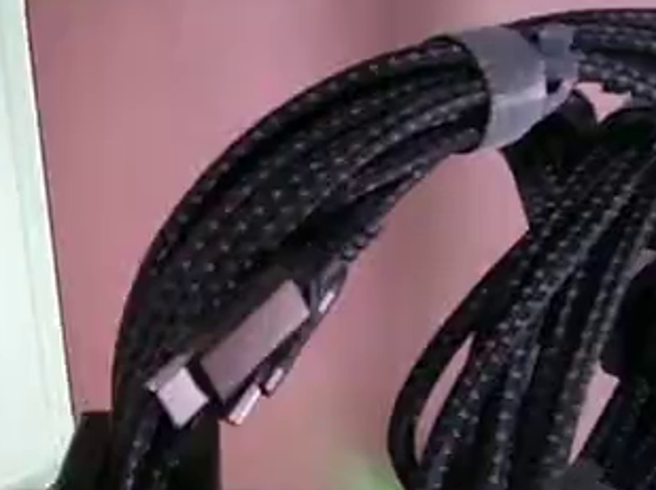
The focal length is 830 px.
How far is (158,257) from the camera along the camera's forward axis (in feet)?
0.453

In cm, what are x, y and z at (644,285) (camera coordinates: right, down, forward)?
(8.1, 1.0, 23.2)

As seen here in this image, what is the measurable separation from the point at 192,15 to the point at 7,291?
201 mm

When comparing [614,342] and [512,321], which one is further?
[614,342]

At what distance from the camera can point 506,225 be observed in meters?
0.747

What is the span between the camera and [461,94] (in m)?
0.136

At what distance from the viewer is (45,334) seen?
19.19 inches

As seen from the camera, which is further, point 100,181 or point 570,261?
point 100,181

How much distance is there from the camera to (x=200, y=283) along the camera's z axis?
0.131 metres

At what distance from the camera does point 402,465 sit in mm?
179

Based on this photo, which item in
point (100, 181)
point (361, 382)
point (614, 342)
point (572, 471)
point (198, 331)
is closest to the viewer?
point (198, 331)

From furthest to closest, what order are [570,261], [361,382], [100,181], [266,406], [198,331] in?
[361,382] → [266,406] → [100,181] → [570,261] → [198,331]

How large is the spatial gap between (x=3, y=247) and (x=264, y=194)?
371mm

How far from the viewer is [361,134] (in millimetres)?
133

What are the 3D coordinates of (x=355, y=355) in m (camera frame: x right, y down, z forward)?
(0.019, 0.086, 0.670)

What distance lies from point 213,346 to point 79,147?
14.74 inches

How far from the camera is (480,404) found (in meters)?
0.158

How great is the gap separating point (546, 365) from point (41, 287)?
0.382 metres

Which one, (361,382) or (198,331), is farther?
(361,382)

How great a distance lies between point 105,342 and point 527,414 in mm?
406

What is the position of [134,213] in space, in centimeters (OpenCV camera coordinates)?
(-12.2, -2.0, 50.9)

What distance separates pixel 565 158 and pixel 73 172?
1.205 ft

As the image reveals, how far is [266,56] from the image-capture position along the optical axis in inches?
21.16
